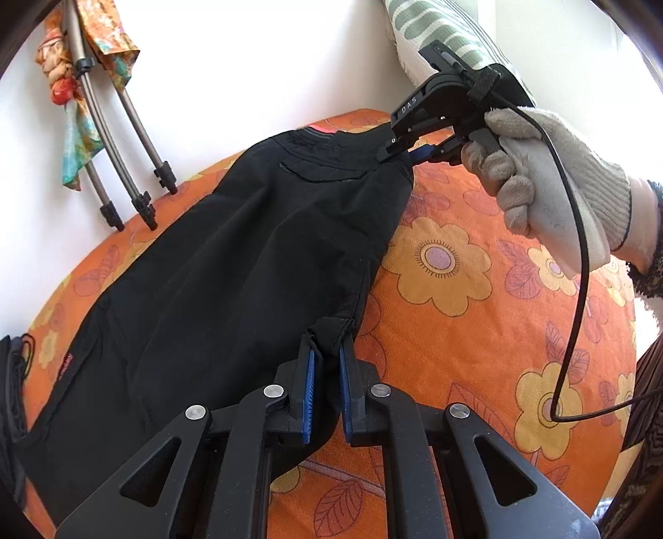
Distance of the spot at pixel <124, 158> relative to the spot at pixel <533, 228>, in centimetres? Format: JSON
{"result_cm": 45.5}

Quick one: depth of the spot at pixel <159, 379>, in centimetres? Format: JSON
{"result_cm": 13.8}

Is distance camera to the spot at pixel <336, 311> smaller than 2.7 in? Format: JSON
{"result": false}

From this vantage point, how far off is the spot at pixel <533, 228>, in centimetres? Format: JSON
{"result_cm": 10.8}

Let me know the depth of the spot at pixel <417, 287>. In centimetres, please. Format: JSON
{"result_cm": 18.1}

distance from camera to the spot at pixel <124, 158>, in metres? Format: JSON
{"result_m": 0.247}

